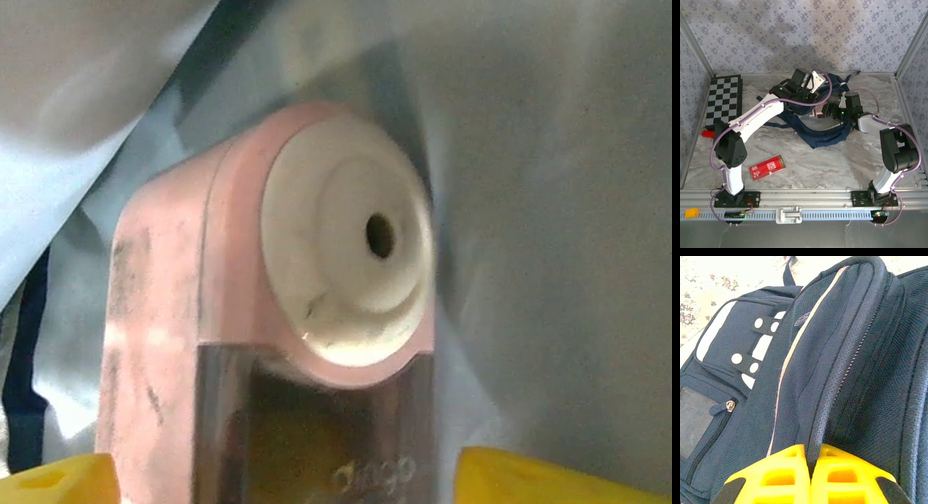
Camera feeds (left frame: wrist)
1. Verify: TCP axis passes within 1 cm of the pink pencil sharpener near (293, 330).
No
